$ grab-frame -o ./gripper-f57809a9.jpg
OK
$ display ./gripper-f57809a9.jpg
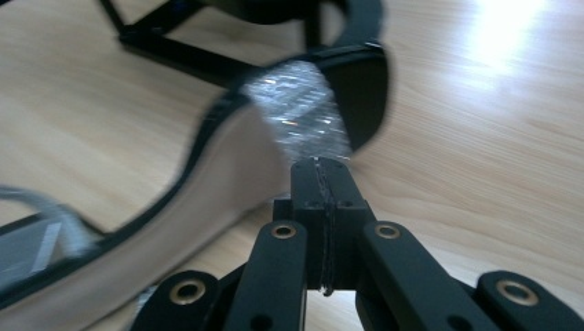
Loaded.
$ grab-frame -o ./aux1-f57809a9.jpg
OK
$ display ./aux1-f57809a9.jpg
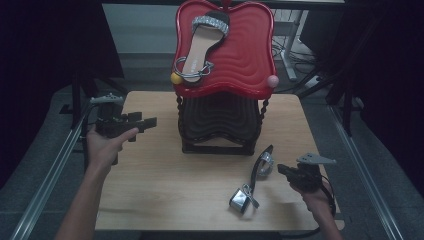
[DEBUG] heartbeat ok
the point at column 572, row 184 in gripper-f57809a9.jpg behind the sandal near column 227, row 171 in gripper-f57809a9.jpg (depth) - 1.3 inches
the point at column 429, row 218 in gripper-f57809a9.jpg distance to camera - 7.5 inches
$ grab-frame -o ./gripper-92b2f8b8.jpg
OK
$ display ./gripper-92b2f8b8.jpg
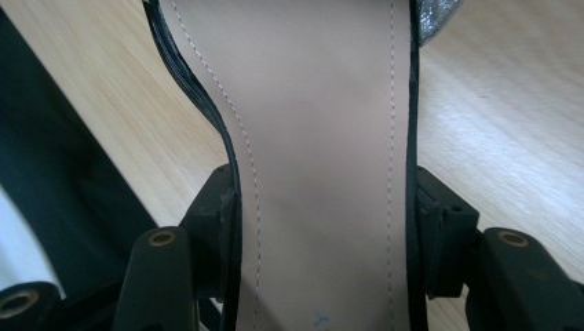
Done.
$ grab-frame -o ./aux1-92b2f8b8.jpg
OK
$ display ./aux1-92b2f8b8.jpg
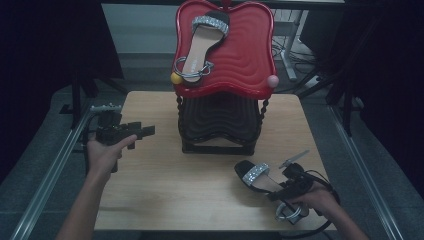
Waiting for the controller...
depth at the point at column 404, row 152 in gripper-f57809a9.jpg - 8.7 inches
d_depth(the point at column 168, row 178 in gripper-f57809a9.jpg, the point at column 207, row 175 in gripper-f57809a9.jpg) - 3.0 inches
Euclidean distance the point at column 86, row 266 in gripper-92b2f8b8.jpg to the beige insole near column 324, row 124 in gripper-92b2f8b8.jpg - 8.4 inches
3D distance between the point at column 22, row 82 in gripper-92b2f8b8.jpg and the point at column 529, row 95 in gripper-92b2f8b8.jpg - 13.9 inches
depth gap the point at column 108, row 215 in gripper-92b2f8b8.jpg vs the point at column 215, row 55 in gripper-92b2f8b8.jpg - 4.9 inches
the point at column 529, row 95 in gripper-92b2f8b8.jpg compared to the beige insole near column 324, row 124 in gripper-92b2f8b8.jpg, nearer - The beige insole near column 324, row 124 in gripper-92b2f8b8.jpg
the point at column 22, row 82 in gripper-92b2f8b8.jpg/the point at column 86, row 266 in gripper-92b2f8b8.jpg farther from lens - The point at column 22, row 82 in gripper-92b2f8b8.jpg
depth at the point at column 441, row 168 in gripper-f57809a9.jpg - 8.2 inches
